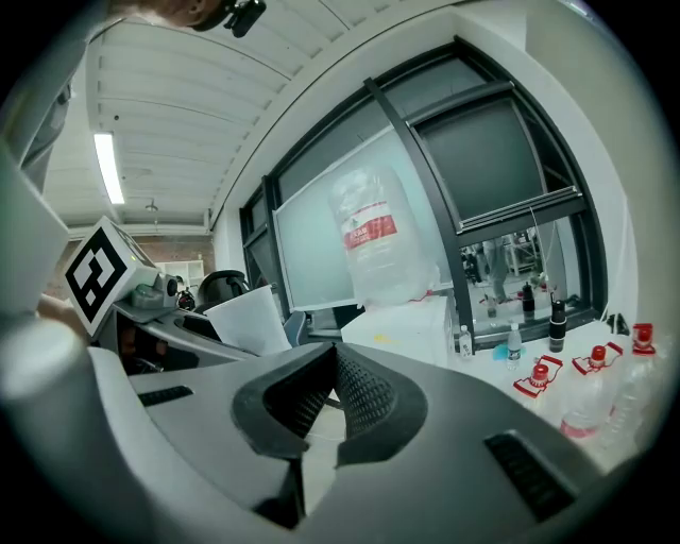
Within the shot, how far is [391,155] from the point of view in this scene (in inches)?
38.90

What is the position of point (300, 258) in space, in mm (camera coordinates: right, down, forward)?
(-410, -102, 1664)

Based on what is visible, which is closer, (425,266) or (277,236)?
(425,266)

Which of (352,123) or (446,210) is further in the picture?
(352,123)

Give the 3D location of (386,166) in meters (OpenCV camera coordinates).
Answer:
(0.155, -0.334, 0.460)

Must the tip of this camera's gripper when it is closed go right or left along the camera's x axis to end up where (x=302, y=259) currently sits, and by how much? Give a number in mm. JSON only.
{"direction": "left", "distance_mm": 376}

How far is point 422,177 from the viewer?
81.6cm

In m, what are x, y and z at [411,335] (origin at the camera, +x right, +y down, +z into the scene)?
(0.175, 0.161, 0.349)

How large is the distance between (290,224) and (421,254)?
5.175 feet

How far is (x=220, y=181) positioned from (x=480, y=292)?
11.075 ft

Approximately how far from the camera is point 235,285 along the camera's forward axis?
625mm

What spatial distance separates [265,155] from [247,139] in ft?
1.107

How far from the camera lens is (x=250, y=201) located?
2361 mm

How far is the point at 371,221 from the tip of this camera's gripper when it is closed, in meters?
0.390

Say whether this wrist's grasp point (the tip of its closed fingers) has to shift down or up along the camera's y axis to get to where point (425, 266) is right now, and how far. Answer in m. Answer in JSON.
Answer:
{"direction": "up", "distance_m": 0.059}

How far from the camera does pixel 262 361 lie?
7.2cm

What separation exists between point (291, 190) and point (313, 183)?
1.622ft

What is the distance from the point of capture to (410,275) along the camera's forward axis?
426mm

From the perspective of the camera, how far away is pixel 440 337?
309mm

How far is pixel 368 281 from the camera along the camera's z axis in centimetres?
46.8

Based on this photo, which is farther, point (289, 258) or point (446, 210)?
point (289, 258)

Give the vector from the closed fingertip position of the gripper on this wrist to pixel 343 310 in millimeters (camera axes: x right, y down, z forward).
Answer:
(58, 388, 1518)

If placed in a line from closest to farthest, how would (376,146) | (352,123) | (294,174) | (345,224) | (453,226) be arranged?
1. (345,224)
2. (453,226)
3. (376,146)
4. (352,123)
5. (294,174)

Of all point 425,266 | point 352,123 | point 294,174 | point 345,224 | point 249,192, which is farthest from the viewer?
point 249,192

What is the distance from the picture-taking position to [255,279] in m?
2.373

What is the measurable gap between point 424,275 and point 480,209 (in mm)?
815

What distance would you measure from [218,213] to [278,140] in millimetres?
1897
